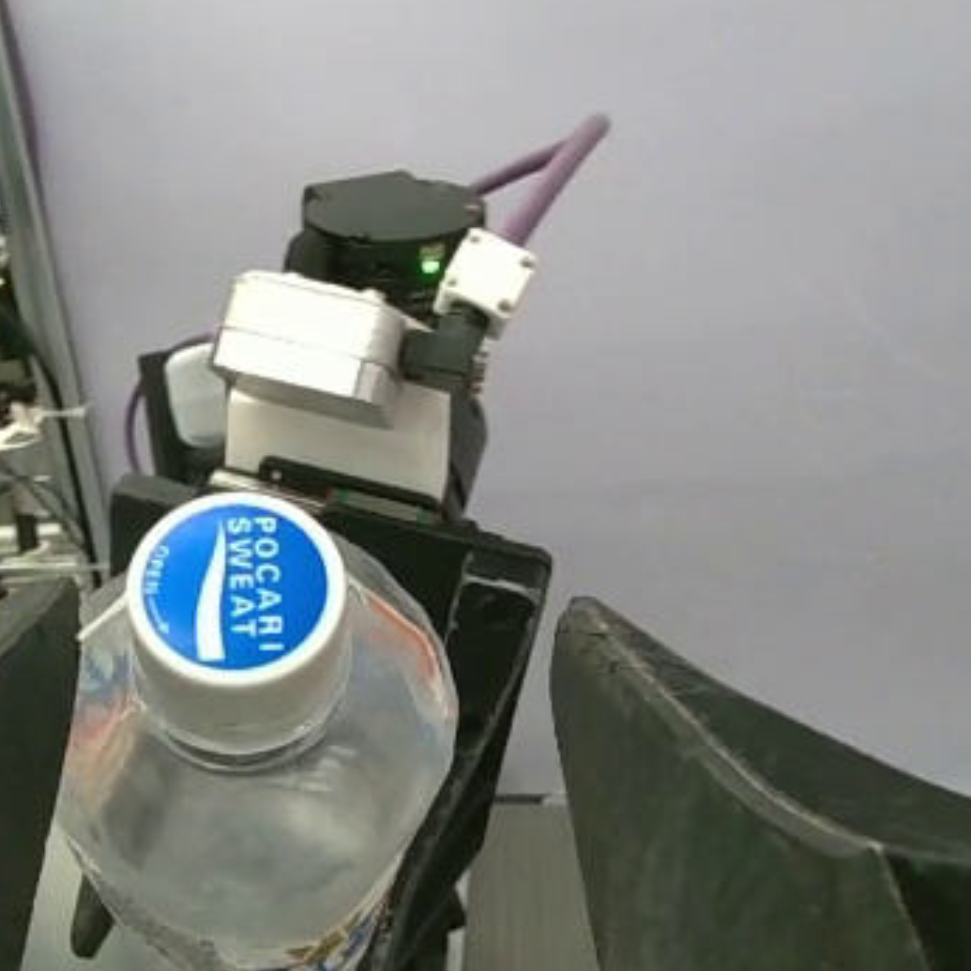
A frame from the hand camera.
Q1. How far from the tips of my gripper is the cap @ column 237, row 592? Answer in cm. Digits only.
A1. 1.1

